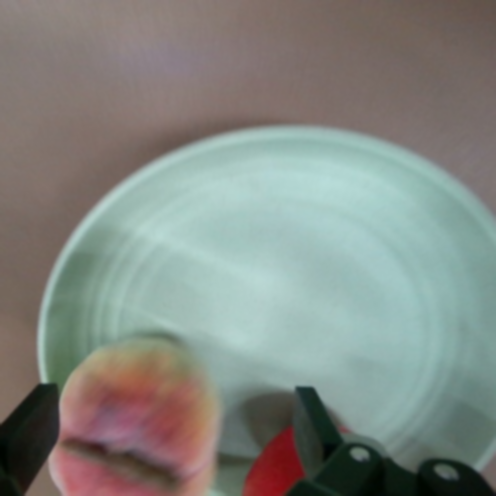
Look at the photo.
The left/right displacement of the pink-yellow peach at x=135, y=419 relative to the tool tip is 0.7 inches to the left.
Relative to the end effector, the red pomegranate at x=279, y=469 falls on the right.
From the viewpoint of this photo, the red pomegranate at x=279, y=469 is 7.3 inches away.
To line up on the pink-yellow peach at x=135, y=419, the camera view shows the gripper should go down.
